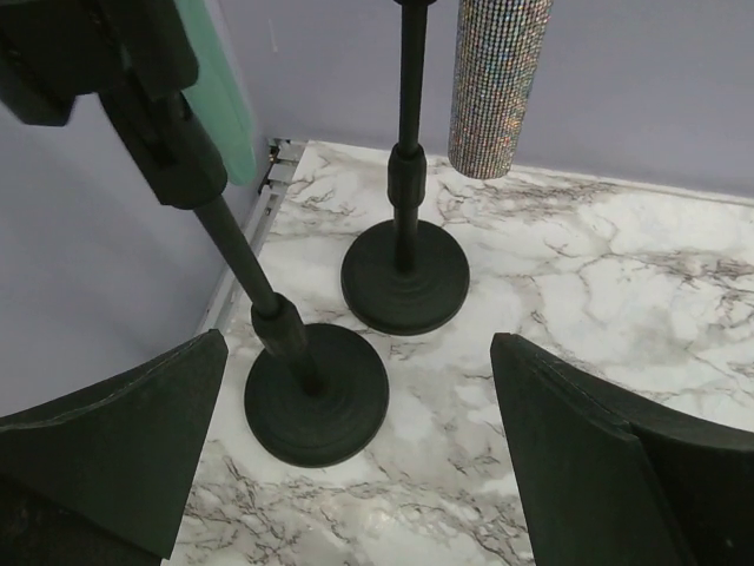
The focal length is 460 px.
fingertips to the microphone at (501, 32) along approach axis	13 centimetres.
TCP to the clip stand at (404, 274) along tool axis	17 centimetres.
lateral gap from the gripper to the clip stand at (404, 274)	Right 3 centimetres.
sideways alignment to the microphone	Right 6 centimetres.
